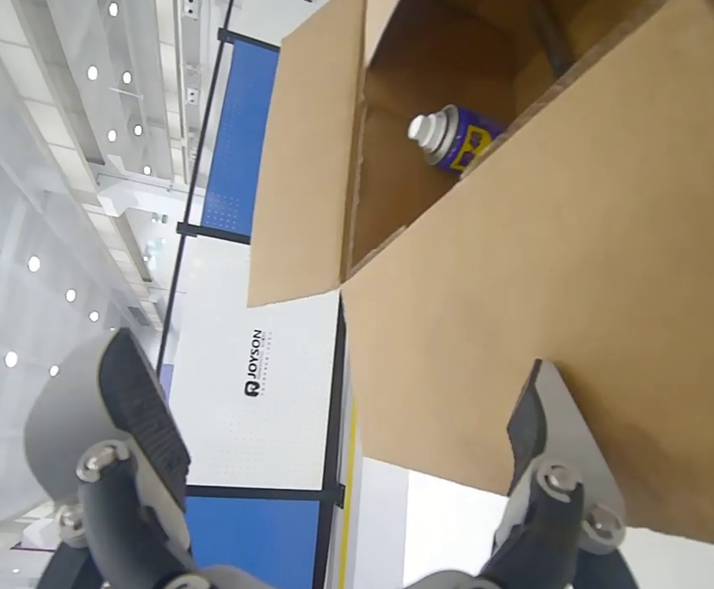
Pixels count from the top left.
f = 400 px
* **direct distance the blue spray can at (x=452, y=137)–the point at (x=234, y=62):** 117 inches
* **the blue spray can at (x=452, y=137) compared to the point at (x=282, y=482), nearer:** the blue spray can at (x=452, y=137)
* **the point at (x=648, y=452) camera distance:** 4 inches
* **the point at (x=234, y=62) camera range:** 108 inches
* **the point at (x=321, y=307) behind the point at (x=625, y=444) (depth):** 99 inches
